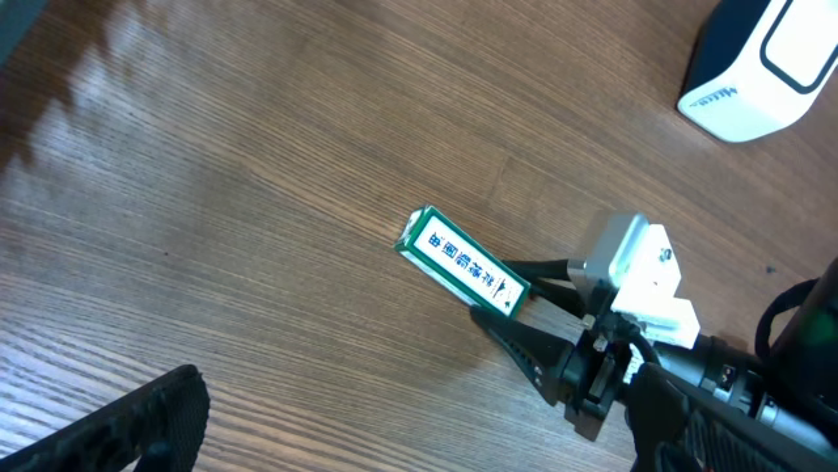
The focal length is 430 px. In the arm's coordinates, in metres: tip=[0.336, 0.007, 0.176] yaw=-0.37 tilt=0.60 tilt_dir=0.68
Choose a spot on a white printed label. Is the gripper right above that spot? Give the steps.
White printed label: pixel (440, 243)
Spot straight below the gripper: (323, 304)
Gap right in the image ≈ 0.069 m
Gap up in the image ≈ 0.040 m
Image right, in the arm's axes = (cos(yaw), sin(yaw)) = (cos(-0.37), sin(-0.37)) = (0.932, -0.362)
Image up, in the arm's axes = (-sin(yaw), cos(yaw)) = (0.362, 0.932)
Move = gap right · image right + gap up · image up = 0.069 · (0.932, -0.362) + 0.040 · (0.362, 0.932) = (0.079, 0.012) m
Goal = tip + move = (0.336, 0.007) + (0.079, 0.012) = (0.415, 0.019) m
Distance to move = √(0.079² + 0.012²) = 0.080 m
Lined up (within 0.02 m)? 0.080 ≥ 0.02, so no
